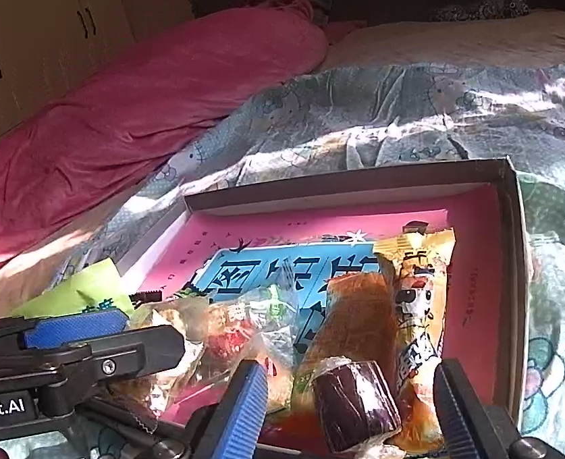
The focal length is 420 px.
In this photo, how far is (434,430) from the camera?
0.127 meters

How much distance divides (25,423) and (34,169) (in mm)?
696

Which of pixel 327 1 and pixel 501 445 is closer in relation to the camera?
pixel 501 445

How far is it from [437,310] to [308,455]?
3.16 inches

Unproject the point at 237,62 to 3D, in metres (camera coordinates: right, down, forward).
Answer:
(-0.112, -0.377, 0.885)

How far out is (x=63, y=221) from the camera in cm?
64.7

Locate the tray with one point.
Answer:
(517,275)

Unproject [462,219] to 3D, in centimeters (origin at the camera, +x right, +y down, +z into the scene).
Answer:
(12.0, -0.8, 25.9)

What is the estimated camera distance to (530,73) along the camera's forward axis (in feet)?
1.558

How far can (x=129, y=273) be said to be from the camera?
34.3cm

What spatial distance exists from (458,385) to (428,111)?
46.8 centimetres

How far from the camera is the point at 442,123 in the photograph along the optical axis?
0.464 meters

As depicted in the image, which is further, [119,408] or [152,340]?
[119,408]

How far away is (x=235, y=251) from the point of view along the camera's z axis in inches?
13.42

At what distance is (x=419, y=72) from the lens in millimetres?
541

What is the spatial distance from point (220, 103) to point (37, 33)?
7.135ft

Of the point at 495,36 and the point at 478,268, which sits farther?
the point at 495,36

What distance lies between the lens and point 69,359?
0.393 feet
